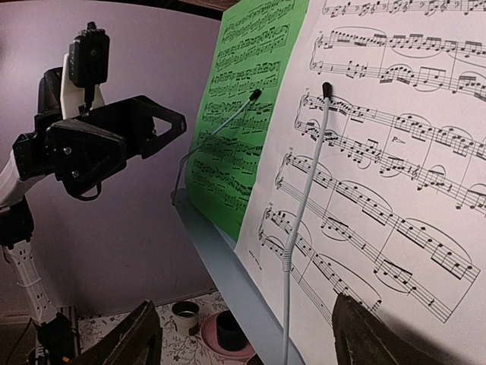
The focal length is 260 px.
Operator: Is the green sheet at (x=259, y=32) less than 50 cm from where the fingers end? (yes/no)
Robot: yes
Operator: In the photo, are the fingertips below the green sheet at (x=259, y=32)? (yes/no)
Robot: yes
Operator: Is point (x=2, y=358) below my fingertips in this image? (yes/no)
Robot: yes
